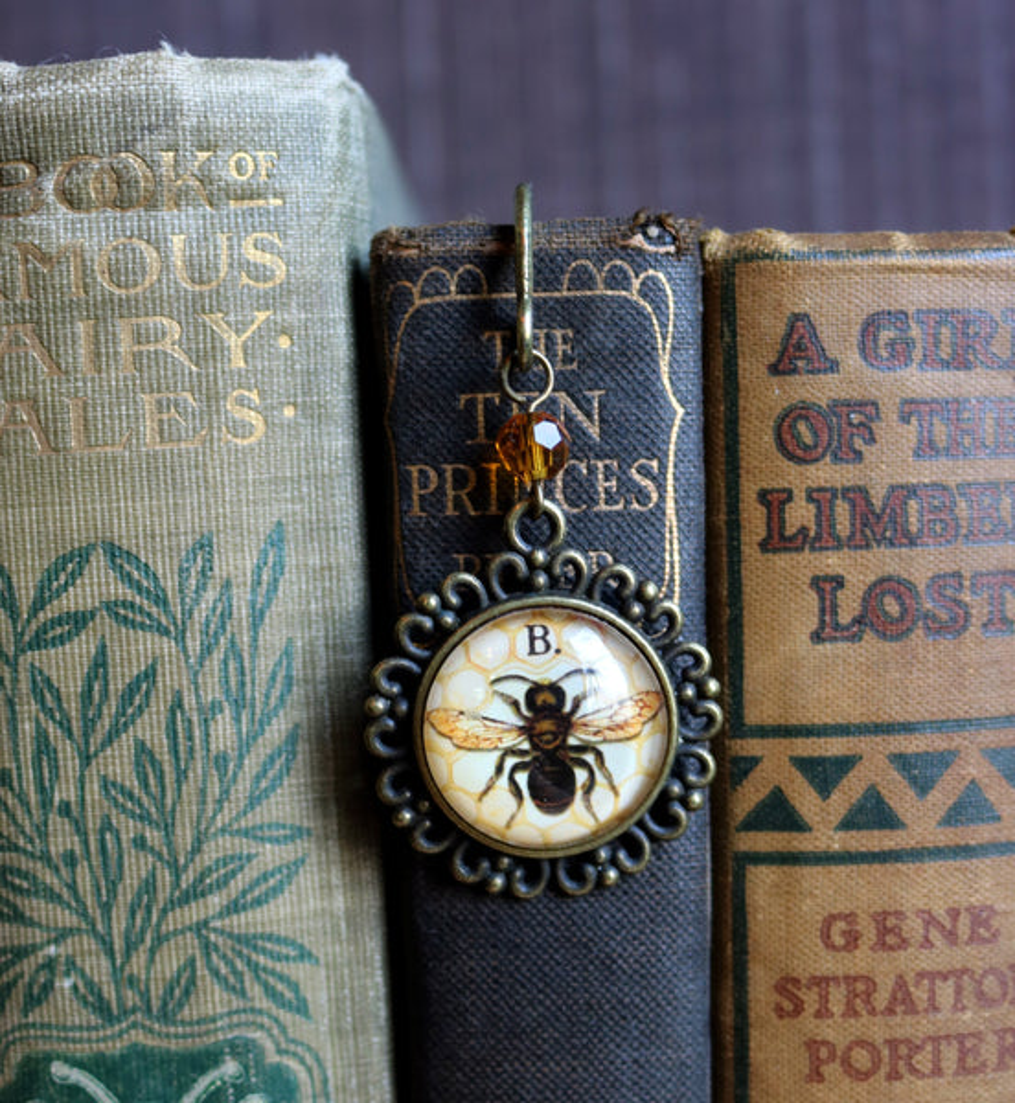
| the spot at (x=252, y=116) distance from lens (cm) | 14.2 |
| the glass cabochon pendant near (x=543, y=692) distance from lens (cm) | 13.8 |
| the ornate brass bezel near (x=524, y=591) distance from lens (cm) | 14.0 |
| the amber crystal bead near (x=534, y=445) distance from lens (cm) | 13.7 |
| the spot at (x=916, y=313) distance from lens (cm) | 14.6 |
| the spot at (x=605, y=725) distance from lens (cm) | 13.9 |
